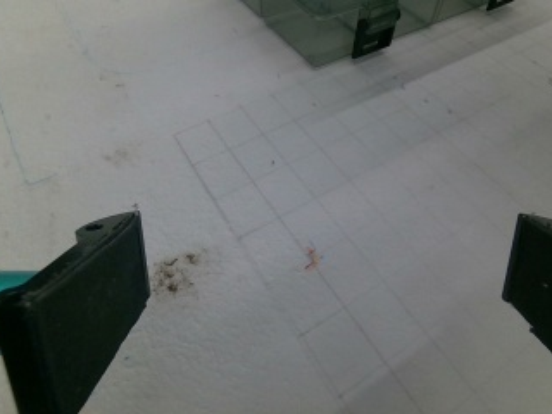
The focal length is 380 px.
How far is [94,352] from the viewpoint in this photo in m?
0.07

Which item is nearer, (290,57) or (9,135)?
(9,135)

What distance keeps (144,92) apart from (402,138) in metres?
0.15

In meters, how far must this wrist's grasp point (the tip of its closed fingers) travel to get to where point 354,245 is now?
0.05

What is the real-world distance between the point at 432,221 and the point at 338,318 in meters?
0.06

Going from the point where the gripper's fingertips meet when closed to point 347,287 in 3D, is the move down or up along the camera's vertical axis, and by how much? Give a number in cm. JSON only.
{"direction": "down", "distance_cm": 2.4}

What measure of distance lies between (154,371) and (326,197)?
99 millimetres

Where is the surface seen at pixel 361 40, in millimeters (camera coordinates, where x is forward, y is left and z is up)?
(215, -50, 96)

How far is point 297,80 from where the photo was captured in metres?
0.22

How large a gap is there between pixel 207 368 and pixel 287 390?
2.9 cm

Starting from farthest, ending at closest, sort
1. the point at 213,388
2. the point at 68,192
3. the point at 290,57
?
1. the point at 290,57
2. the point at 68,192
3. the point at 213,388

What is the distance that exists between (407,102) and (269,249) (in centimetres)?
12.0

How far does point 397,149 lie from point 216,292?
0.11m

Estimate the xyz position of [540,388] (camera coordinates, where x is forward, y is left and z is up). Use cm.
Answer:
(12.6, -9.2, -6.3)

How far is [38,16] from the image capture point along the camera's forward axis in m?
0.26

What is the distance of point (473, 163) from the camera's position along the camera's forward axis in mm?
183

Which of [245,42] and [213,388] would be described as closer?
[213,388]

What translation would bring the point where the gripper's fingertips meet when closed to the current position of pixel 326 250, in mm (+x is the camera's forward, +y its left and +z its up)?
(44, -8, -11)

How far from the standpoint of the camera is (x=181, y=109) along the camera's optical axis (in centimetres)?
20.6

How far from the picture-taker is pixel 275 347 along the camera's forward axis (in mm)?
136

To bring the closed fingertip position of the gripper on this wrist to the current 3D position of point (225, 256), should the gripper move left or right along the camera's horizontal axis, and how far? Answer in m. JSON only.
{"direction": "left", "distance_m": 0.034}

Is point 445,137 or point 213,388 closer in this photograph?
point 213,388

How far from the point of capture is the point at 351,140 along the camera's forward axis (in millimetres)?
192

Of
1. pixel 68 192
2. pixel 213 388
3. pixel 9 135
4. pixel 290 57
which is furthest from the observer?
pixel 290 57

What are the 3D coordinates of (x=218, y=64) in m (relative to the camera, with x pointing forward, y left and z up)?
(0.228, 0.035, 0.086)

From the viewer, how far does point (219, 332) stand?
139 millimetres

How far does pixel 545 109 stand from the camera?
0.674 ft
